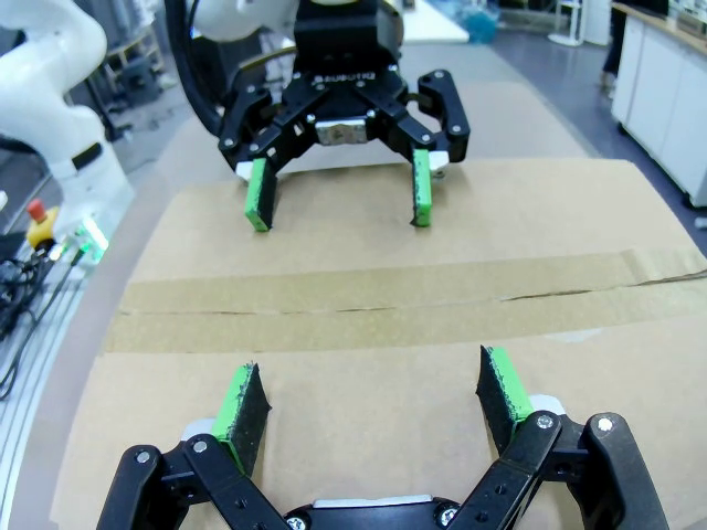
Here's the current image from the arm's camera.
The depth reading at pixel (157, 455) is 8.7 cm.
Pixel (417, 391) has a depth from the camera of 14.7 cm.
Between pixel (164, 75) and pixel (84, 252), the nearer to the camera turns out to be pixel (84, 252).
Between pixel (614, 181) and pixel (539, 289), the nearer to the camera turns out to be pixel (539, 289).
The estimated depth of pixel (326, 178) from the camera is 26.3 cm.
